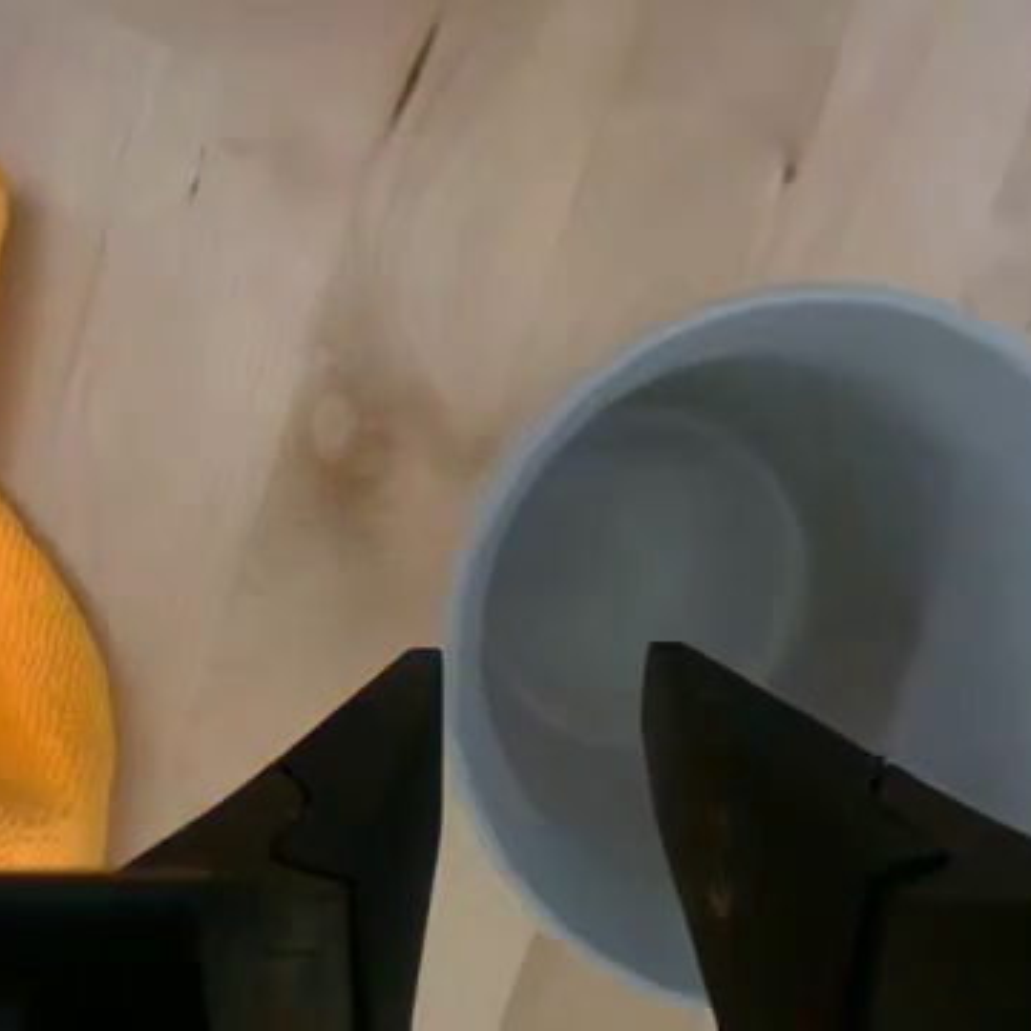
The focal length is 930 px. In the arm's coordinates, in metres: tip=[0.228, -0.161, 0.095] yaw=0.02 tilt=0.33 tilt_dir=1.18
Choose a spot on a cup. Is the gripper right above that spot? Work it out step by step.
Cup: at (820, 499)
Going straight down, the gripper lands at: (428, 591)
Error right in the picture ≈ 0.076 m
Error up in the picture ≈ 0.020 m
Picture right, in the arm's axes = (cos(yaw), sin(yaw)) = (cos(0.02), sin(0.02)) = (1.000, 0.020)
Picture up, in the arm's axes = (-sin(yaw), cos(yaw)) = (-0.020, 1.000)
Move = error right × picture right + error up × picture up = 0.076 × (1.000, 0.020) + 0.020 × (-0.020, 1.000) = (0.076, 0.022) m
New position = tip + move = (0.228, -0.161) + (0.076, 0.022) = (0.304, -0.139) m
Distance to move = √(0.076² + 0.022²) = 0.079 m
Lined up (within 0.02 m)? 0.079 ≥ 0.02, so no
